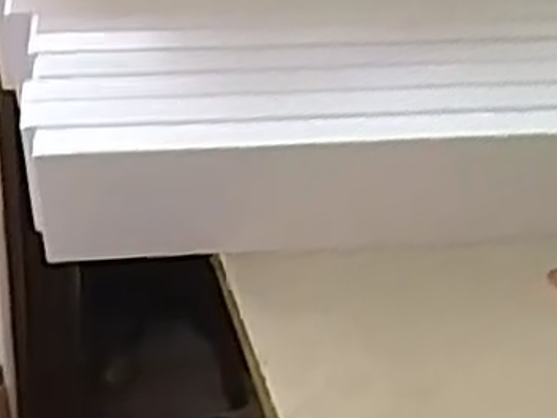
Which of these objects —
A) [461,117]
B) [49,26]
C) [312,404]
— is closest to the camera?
[312,404]

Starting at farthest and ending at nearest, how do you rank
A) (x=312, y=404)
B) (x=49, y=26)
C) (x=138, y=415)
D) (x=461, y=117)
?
(x=138, y=415)
(x=49, y=26)
(x=461, y=117)
(x=312, y=404)

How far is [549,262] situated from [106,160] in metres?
0.179

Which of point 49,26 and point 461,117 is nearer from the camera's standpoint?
point 461,117

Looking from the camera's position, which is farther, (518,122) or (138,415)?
(138,415)

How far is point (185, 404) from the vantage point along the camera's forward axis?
3.249 ft

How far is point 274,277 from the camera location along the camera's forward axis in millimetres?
445

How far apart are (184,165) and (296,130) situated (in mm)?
44

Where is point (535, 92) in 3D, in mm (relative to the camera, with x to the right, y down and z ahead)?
(100, -45, 434)

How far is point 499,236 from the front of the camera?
0.443 metres

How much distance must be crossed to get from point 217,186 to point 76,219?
55 mm

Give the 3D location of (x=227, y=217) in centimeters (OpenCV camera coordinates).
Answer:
(-2.0, 0.3, 43.3)

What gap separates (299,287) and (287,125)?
2.62 inches

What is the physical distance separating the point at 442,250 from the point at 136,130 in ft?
0.422

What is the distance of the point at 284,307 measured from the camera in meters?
0.441

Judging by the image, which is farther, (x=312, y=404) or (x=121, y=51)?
(x=121, y=51)

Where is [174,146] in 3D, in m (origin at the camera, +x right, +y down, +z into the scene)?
(-0.039, -0.023, 0.422)

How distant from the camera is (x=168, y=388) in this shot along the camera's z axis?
98.0 cm

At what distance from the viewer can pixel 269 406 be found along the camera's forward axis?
387mm

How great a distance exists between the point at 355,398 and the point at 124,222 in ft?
0.370

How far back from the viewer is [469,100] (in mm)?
433

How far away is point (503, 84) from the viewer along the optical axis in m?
0.438

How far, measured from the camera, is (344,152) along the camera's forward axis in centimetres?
42.1
